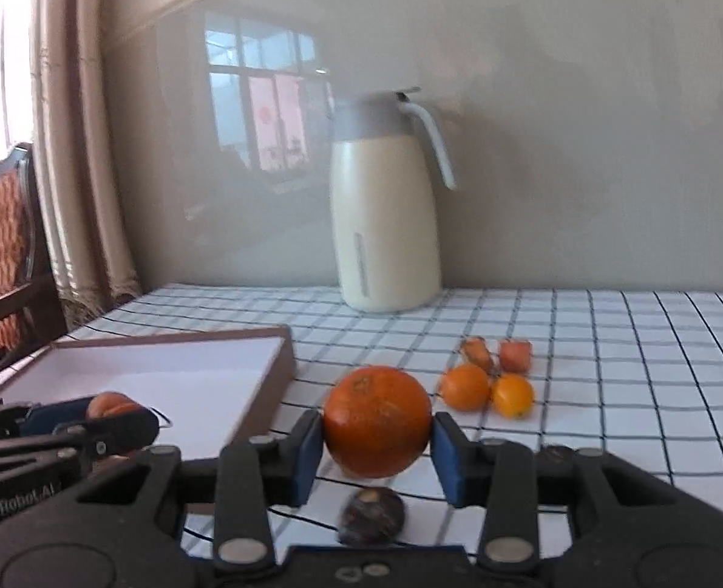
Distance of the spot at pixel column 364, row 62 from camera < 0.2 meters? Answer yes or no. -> No.
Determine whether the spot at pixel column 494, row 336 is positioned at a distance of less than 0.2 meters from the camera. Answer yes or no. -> No.
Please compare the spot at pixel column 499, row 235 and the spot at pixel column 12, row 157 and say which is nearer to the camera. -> The spot at pixel column 499, row 235.
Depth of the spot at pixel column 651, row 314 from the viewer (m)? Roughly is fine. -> Approximately 0.46 meters.
